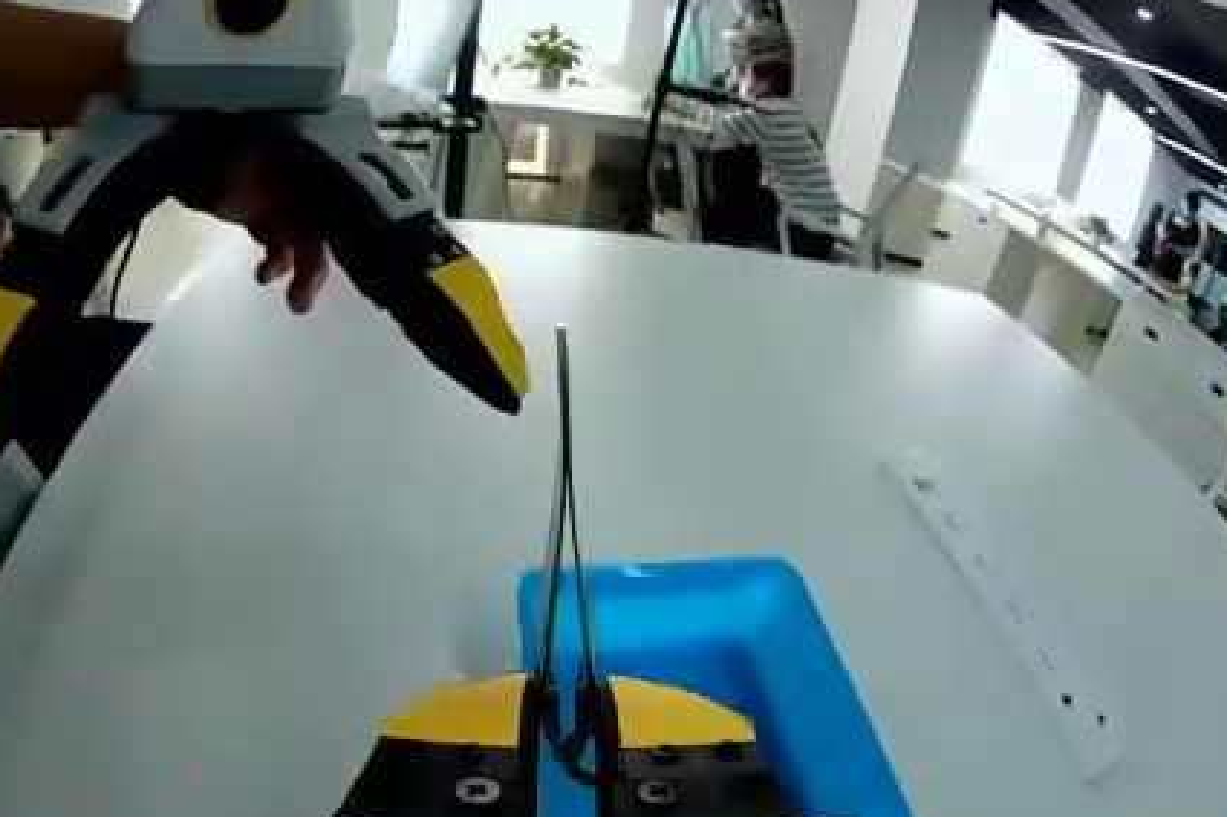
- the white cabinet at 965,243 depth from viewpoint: 267.9 cm
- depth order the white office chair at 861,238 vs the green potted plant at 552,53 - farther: the green potted plant
